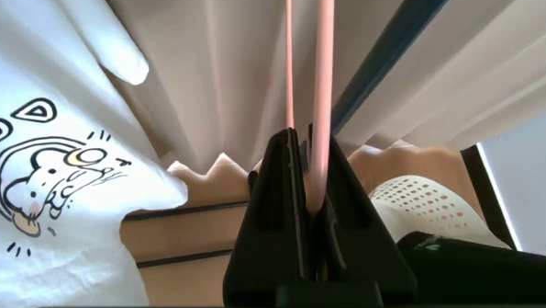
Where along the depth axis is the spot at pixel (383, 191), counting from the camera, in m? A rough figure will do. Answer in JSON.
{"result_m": 1.05}
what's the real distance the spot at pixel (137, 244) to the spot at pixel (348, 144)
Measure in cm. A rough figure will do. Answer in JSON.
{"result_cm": 83}
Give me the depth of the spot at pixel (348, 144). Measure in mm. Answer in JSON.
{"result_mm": 1118}
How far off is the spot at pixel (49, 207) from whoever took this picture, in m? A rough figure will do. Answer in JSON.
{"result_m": 0.42}
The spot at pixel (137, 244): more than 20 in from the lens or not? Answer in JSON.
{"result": true}
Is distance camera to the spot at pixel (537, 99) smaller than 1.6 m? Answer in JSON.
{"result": true}
